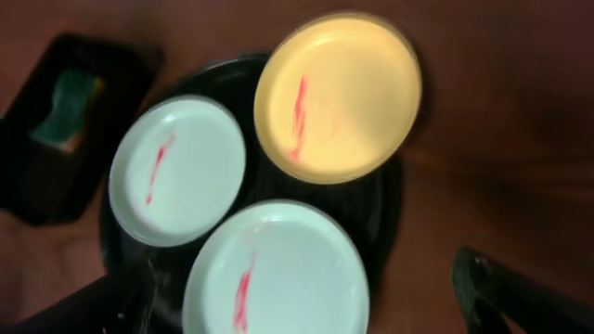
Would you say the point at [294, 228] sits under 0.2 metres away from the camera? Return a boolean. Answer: false
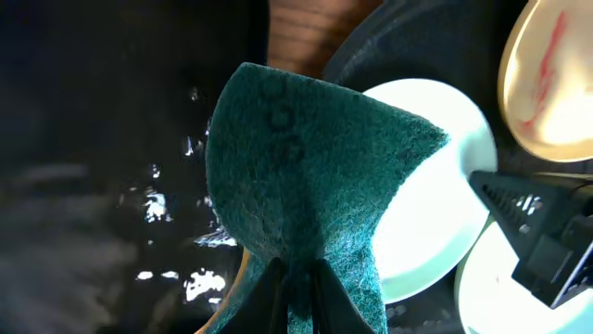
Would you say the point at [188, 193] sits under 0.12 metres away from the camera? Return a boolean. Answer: false
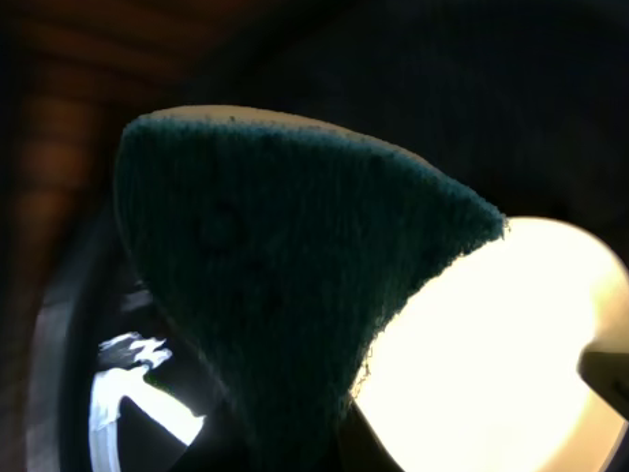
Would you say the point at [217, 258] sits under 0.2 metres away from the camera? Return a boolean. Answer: true
